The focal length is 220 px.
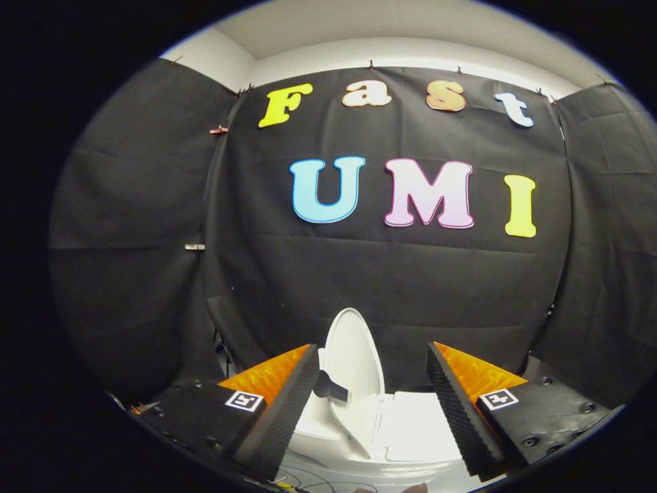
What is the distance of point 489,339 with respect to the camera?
71.9cm

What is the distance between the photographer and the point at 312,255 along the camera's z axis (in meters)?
0.946

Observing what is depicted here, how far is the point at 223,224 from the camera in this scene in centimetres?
107.4

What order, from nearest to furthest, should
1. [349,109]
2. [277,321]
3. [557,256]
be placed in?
[557,256] < [349,109] < [277,321]

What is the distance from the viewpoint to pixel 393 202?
0.829m

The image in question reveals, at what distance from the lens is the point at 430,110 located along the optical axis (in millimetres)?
740

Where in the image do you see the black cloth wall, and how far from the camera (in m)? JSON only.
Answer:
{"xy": [397, 288], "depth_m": 0.846}

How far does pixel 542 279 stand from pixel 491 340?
1.348 ft

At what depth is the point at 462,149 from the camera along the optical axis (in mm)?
713

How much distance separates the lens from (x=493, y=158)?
0.662 meters

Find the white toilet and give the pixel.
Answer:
(412, 431)

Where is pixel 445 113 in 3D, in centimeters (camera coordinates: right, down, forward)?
(48.3, -71.5, 71.9)

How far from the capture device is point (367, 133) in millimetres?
841

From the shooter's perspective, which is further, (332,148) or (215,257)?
(215,257)

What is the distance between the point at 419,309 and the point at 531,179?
33.02 inches

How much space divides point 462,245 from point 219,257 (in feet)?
3.856

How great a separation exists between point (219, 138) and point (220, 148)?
9.4cm

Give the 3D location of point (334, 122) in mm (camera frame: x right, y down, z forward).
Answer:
(-8, -662, 882)

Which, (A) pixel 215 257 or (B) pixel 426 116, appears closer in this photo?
(B) pixel 426 116
